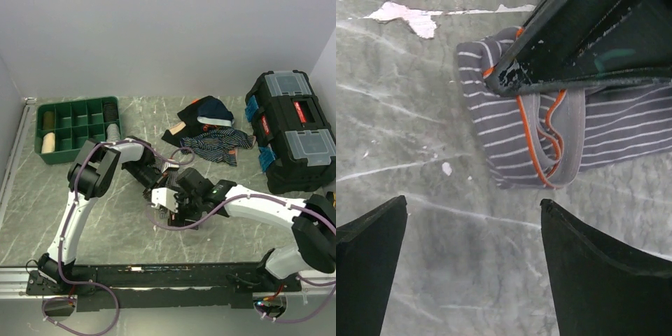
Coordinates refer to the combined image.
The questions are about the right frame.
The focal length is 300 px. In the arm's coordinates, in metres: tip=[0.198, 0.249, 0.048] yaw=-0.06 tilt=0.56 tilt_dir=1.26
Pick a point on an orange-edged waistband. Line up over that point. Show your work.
Orange-edged waistband: pixel (533, 141)
Going straight down, the gripper lands at: (464, 176)
Offset right in the image ~ 0.032 m
Offset up in the image ~ 0.029 m
Image right, in the arm's axes = (cos(yaw), sin(yaw)) = (cos(-0.06), sin(-0.06)) = (0.998, -0.060)
Image up, in the arm's axes = (-sin(yaw), cos(yaw)) = (0.060, 0.998)
Move = offset right * image right + offset up * image up = 0.032 * (0.998, -0.060) + 0.029 * (0.060, 0.998) = (0.034, 0.027) m
New position = tip + move = (0.198, 0.249) + (0.034, 0.027) = (0.232, 0.276) m
Distance to move = sqrt(0.034**2 + 0.027**2) = 0.043 m
Lined up before moving (within 0.02 m)? 0.043 >= 0.02, so no
